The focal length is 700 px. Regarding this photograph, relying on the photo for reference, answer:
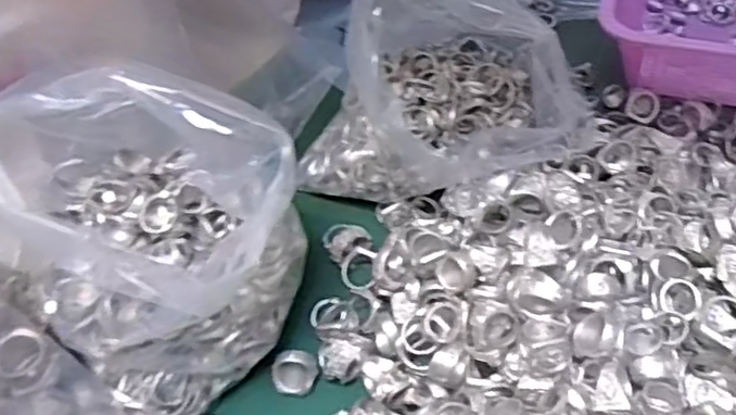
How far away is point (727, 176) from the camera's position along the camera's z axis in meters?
0.429

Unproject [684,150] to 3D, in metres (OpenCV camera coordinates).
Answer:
(0.227, -0.040, 0.467)

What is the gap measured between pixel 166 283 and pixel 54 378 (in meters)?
0.108

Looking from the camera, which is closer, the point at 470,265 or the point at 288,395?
the point at 470,265

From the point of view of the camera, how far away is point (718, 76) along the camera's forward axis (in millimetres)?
533

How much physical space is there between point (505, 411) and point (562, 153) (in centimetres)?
18.8

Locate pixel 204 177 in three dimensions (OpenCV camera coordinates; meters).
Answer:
(-0.086, -0.018, 0.410)

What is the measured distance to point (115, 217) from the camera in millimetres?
408

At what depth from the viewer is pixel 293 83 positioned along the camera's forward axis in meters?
0.609

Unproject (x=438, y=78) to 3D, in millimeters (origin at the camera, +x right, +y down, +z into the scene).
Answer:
(52, -92, 493)

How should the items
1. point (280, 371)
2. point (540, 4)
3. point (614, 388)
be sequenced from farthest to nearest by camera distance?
point (540, 4) > point (280, 371) > point (614, 388)

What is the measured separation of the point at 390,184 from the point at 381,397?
0.155 m

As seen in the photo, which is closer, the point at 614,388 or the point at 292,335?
the point at 614,388

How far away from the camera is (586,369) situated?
34.5cm

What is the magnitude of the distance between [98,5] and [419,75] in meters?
0.231

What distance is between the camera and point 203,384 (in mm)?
427

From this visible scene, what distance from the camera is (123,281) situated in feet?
1.231

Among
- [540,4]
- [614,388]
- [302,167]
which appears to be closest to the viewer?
[614,388]

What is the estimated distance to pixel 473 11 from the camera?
42.9cm

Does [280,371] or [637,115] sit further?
[637,115]

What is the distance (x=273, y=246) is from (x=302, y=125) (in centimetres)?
20.0

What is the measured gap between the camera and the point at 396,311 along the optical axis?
43.4 cm

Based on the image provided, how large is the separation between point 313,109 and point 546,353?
328 millimetres
